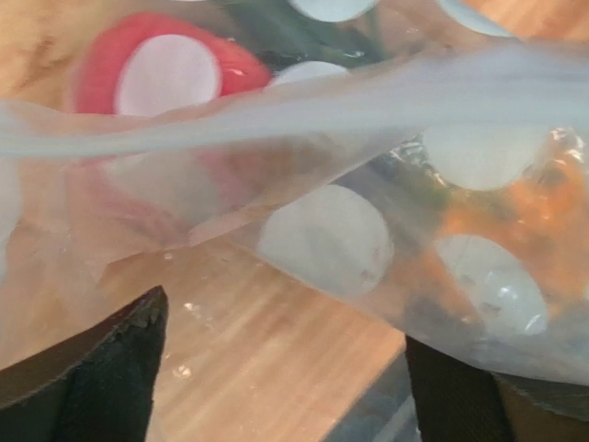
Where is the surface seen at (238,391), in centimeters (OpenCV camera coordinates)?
(-2.5, 7.5, 22.5)

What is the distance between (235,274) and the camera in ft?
0.736

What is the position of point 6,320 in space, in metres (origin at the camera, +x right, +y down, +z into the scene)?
(-0.105, 0.036, 0.184)

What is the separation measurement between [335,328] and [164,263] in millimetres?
88

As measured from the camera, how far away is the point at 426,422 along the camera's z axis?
0.124m

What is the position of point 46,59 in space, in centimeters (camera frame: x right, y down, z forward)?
(-9.3, -6.1, 19.3)

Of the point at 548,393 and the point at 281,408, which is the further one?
the point at 281,408

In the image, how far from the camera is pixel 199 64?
137mm

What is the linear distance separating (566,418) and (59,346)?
89 mm

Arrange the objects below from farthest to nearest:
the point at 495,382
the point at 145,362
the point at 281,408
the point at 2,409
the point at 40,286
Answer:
the point at 281,408, the point at 40,286, the point at 145,362, the point at 495,382, the point at 2,409

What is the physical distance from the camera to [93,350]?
0.310ft

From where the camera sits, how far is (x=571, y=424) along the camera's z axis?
0.207ft

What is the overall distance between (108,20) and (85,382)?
160 millimetres

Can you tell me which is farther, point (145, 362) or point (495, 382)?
point (145, 362)

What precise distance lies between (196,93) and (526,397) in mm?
104

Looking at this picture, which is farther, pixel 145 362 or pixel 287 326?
pixel 287 326

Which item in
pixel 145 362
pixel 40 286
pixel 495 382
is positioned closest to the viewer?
pixel 495 382

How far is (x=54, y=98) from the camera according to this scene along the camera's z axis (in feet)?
0.635

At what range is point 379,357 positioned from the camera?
257 millimetres

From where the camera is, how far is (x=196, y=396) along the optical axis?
0.712 ft

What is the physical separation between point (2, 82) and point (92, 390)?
0.469 ft

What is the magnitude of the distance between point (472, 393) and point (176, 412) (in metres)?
0.153

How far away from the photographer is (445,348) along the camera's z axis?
0.359 ft
